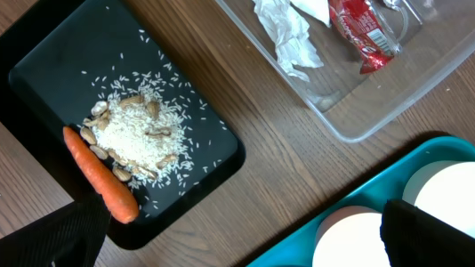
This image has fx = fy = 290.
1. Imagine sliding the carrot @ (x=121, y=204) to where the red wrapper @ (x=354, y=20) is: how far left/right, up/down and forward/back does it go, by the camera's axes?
Right 260 mm; up 204 mm; back 11 mm.
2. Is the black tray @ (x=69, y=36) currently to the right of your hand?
No.
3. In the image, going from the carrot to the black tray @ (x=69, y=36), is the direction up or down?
Up.
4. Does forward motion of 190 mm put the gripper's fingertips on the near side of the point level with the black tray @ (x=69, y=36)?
Yes.
